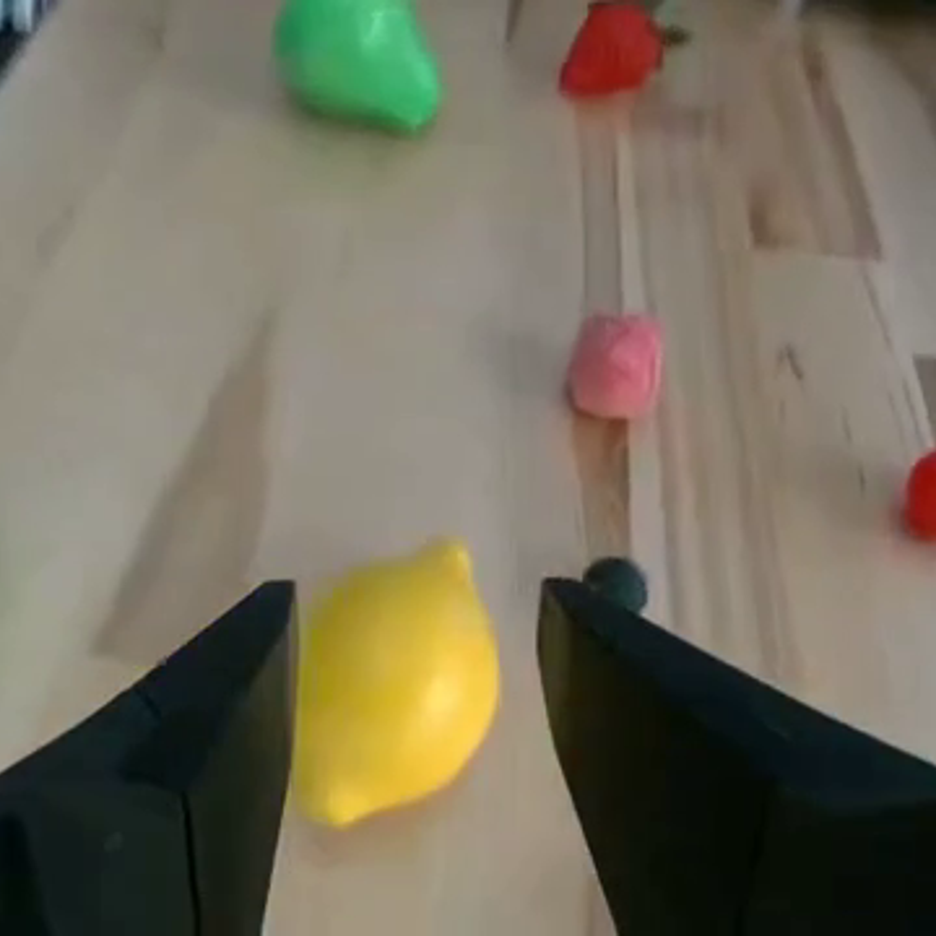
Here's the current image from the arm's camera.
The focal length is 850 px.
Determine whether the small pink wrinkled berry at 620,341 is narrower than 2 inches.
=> Yep
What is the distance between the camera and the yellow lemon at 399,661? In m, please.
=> 0.157 metres
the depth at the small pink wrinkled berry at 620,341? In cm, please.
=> 22.2 centimetres
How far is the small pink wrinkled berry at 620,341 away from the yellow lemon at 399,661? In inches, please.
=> 4.5 inches
